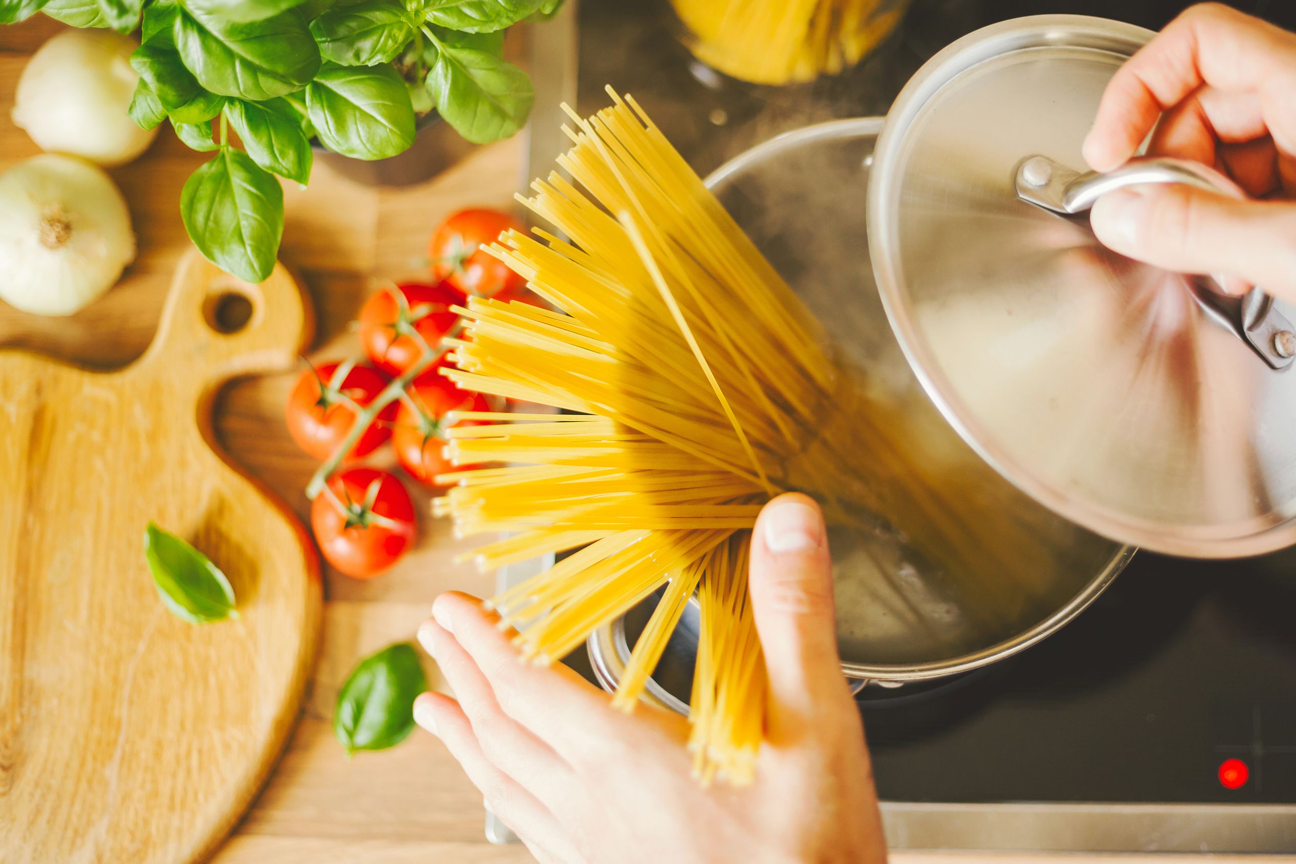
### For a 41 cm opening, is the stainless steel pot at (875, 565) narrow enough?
Yes

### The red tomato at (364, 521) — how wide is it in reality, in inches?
2.0 in

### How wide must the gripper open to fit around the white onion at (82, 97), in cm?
6.5 cm

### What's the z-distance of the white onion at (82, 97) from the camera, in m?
0.438 m

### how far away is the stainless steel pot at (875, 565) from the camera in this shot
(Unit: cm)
36.7 cm

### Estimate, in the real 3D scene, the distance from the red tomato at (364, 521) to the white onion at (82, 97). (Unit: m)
0.231 m

